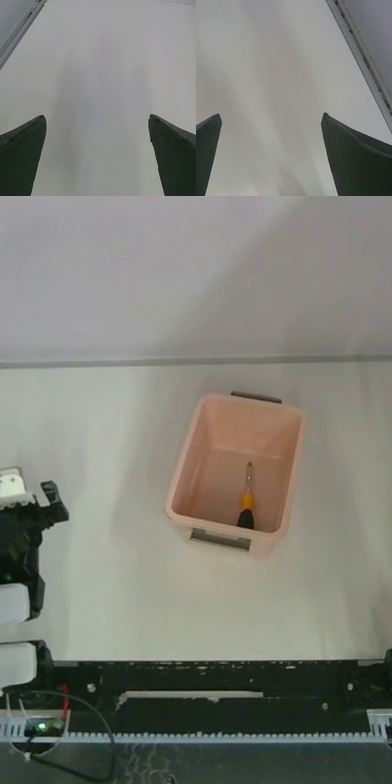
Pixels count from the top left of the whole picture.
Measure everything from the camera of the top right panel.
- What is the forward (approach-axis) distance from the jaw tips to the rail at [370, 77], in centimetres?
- About 21.2 centimetres.
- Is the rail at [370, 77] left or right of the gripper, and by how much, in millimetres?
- From here, 229 millimetres right.
